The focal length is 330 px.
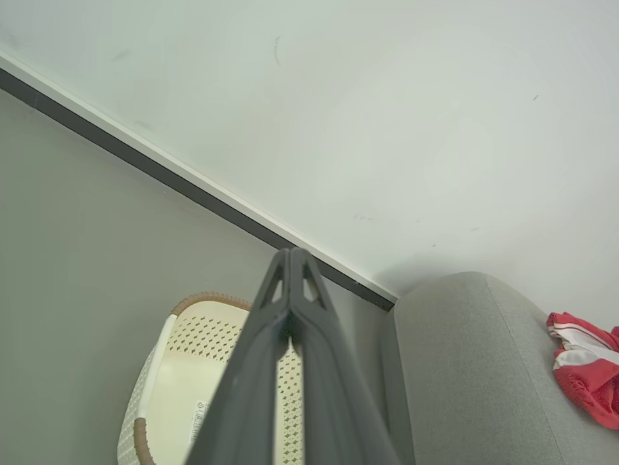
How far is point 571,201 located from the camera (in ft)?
2.322

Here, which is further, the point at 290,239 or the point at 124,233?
the point at 290,239

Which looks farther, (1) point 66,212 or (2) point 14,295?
(1) point 66,212

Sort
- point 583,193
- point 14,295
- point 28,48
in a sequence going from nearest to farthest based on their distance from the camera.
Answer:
point 14,295 < point 28,48 < point 583,193

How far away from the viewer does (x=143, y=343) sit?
0.462 m

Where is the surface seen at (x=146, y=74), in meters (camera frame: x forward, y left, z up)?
(0.529, 0.264, 0.257)

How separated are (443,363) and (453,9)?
56.4cm

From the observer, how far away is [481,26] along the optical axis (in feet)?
1.660

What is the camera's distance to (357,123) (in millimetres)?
594

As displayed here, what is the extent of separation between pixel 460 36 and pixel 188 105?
44.0 centimetres

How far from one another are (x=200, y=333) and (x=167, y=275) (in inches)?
5.72

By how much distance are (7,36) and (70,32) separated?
0.106 meters

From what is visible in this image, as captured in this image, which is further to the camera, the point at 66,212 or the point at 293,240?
the point at 293,240

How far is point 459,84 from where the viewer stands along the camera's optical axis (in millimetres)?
558

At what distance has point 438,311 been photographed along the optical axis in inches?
26.49

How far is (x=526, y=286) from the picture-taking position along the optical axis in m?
0.873

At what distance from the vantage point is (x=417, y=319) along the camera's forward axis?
2.293 feet

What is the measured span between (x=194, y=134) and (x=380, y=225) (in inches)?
16.65

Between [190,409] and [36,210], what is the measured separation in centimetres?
37.3

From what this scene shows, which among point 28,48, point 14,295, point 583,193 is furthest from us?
point 583,193

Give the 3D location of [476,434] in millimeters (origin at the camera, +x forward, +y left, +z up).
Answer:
(494, -253, -305)

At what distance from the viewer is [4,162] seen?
0.469 meters

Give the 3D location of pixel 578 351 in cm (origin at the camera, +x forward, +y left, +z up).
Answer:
(53.8, -43.3, -19.1)
